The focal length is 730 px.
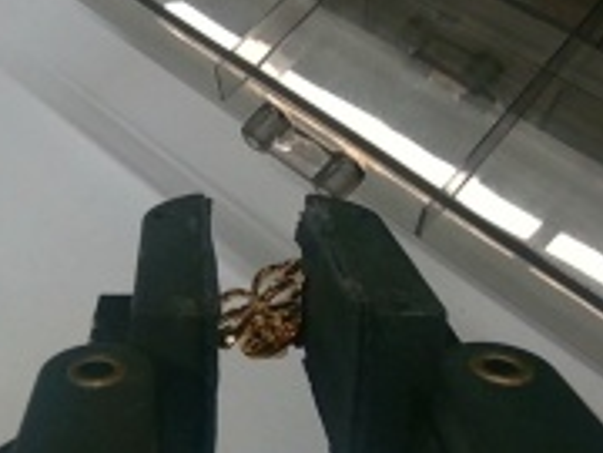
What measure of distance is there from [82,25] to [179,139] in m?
0.069

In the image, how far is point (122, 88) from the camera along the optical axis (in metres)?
0.263

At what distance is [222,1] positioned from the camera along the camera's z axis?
0.925ft

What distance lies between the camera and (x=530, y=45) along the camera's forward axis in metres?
0.236

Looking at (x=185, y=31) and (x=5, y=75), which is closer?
(x=185, y=31)

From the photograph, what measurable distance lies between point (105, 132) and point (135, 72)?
1.12 inches

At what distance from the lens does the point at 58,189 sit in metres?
0.244

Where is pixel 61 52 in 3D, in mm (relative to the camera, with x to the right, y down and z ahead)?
(-93, -68, 271)

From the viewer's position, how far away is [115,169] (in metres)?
0.248

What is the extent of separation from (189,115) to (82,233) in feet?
0.189

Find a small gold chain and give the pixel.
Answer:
(259, 313)

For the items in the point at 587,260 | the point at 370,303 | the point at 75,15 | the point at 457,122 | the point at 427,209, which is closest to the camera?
the point at 370,303

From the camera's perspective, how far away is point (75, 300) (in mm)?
226

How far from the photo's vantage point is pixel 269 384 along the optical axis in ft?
0.709

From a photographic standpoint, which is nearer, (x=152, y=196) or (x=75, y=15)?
(x=152, y=196)

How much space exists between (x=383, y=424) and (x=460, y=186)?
0.600 ft

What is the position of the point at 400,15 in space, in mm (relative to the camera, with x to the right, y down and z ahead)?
(32, -70, 249)

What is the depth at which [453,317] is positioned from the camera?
227 millimetres
